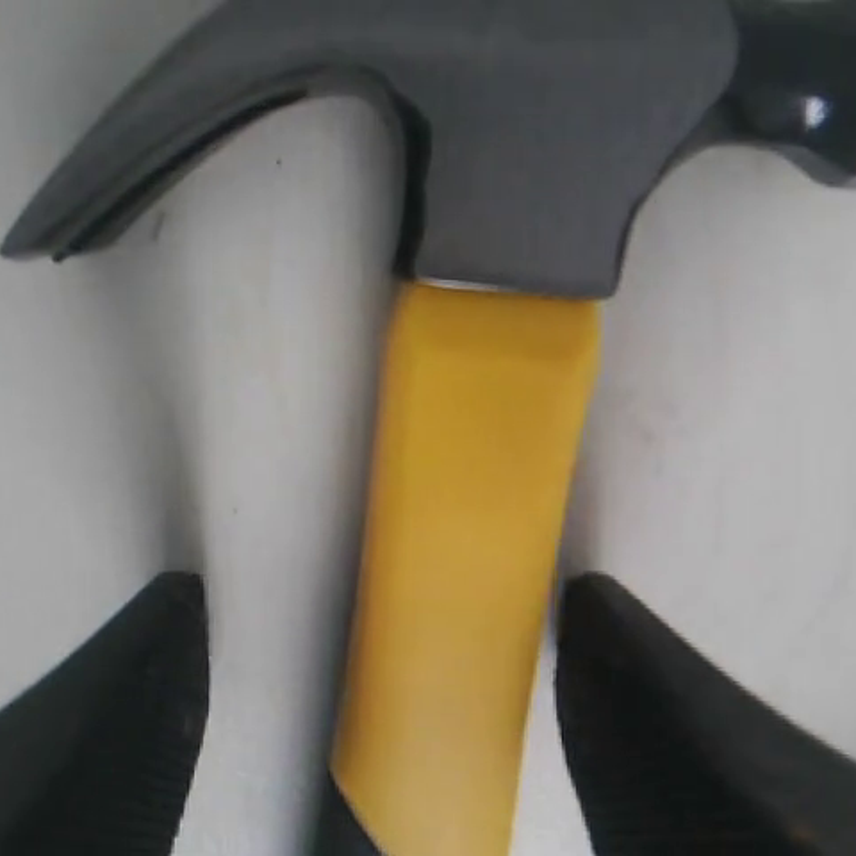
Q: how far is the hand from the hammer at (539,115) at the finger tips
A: About 7.0 cm.
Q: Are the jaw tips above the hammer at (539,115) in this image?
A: No.
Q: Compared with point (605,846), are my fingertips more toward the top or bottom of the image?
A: Top.
